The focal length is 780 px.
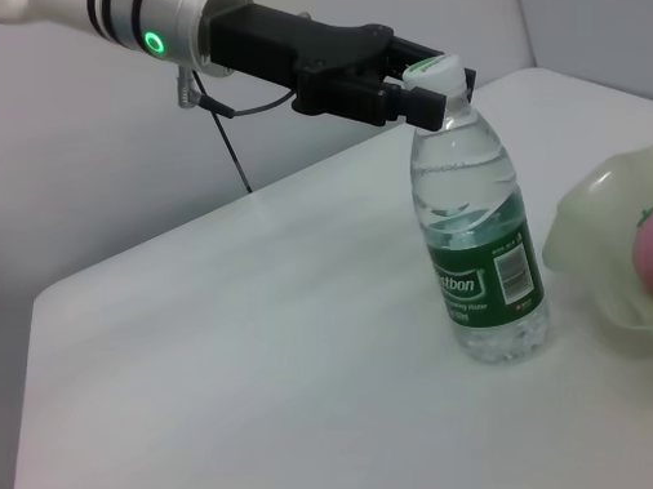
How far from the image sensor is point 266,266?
0.687 m

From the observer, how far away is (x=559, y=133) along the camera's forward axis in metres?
0.710

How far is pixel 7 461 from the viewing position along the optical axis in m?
0.911

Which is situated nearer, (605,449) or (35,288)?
(605,449)

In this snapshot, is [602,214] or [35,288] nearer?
[602,214]

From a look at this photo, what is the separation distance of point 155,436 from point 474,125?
0.967 ft

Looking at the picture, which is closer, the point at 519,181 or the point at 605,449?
the point at 605,449

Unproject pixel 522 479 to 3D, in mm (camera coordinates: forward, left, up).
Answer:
(381, -97, -116)

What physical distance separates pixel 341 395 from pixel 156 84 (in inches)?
18.31

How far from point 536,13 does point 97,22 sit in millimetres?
523

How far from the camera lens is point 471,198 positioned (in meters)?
0.408

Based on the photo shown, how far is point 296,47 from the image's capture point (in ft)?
1.380

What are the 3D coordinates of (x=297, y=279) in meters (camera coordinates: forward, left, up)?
(0.646, 0.024, -0.029)

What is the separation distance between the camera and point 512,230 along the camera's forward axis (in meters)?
0.419

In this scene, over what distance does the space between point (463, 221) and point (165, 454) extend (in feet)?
0.809

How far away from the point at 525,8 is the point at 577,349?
0.517 m

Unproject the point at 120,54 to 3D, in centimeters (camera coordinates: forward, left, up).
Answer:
(80.6, 20.5, 19.0)

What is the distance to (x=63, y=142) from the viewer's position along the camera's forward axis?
815 mm

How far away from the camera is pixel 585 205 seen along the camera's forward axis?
19.32 inches

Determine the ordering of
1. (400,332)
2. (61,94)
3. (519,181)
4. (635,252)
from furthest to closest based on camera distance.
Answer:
(61,94) > (519,181) > (400,332) > (635,252)

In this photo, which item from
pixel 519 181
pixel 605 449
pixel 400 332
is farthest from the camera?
pixel 519 181

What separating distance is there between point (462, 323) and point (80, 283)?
47.7 cm

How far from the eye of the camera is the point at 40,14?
48.9 centimetres
